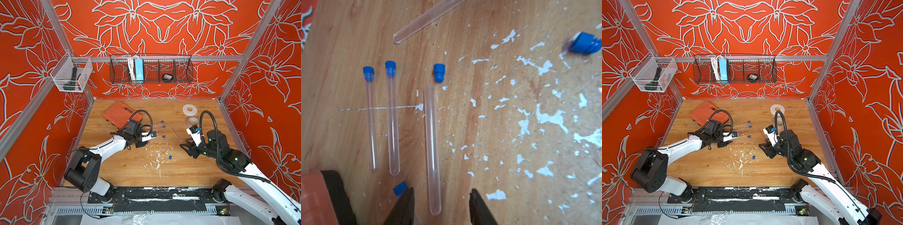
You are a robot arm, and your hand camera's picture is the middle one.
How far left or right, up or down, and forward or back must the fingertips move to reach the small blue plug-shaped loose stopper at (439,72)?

Left: 0.006 metres, up: 0.056 metres, forward: 0.128 metres

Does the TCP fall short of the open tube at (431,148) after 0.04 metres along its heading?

Yes

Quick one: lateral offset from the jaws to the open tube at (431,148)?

Left: 0.015 metres

